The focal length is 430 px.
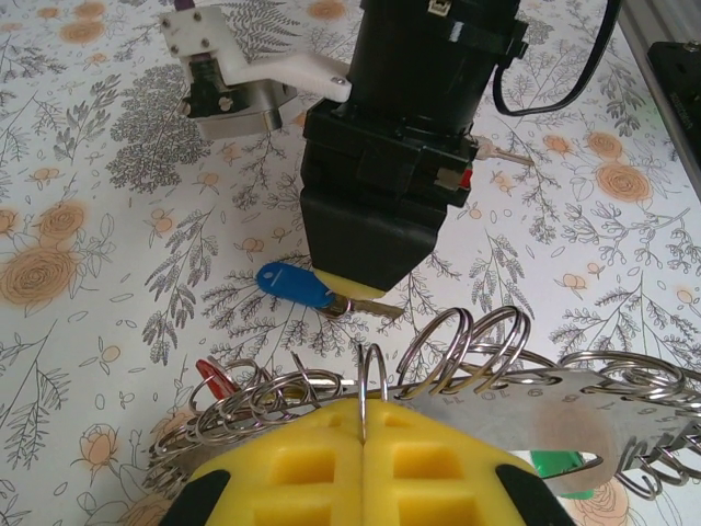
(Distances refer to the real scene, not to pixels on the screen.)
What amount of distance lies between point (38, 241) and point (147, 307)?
9.4cm

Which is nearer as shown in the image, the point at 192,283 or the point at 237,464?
the point at 237,464

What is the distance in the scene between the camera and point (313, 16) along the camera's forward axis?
434mm

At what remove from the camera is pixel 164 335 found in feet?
0.78

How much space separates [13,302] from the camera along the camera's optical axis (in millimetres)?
245

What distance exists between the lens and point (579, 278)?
0.872 feet

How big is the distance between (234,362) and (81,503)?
0.09 meters

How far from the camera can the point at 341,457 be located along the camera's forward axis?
68mm

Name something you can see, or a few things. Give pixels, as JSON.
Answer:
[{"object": "keyring", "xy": [460, 351]}]

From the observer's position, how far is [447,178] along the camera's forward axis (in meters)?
0.16

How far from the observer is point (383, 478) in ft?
0.20

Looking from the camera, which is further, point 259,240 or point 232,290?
point 259,240

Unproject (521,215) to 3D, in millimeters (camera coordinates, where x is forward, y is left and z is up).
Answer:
(293, -115, 33)

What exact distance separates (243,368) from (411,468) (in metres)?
0.17

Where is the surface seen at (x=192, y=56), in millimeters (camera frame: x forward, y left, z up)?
(167, 64, 82)

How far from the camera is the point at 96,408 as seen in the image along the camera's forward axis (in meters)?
0.21

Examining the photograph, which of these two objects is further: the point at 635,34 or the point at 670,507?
the point at 635,34

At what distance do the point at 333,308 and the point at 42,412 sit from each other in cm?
15.7
